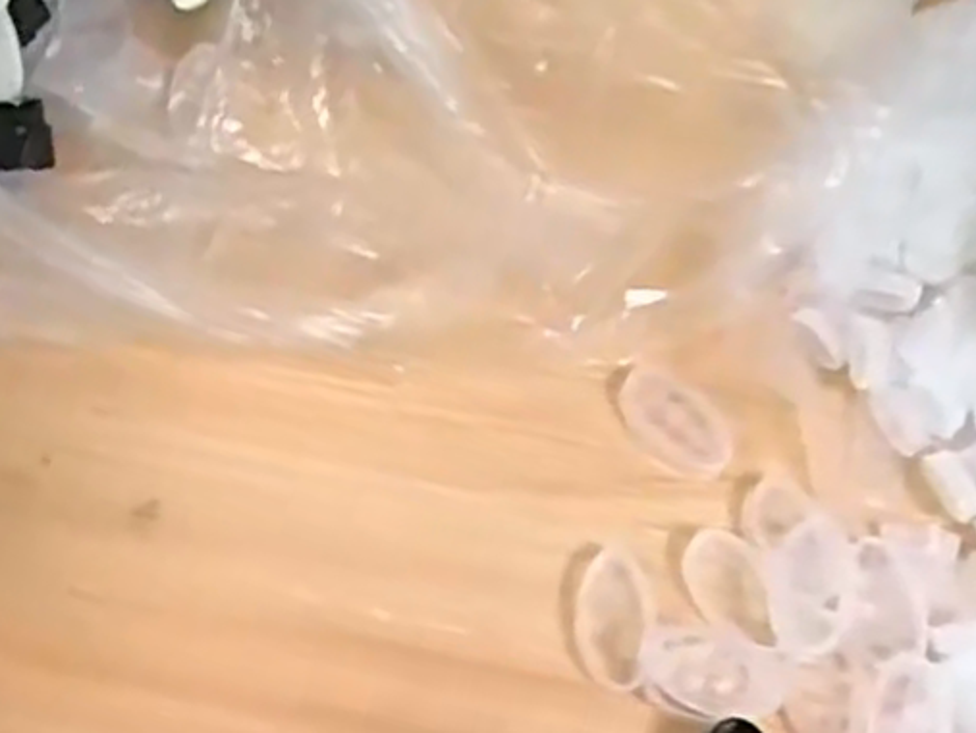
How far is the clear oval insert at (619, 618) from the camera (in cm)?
31.5
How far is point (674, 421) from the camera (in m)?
0.329
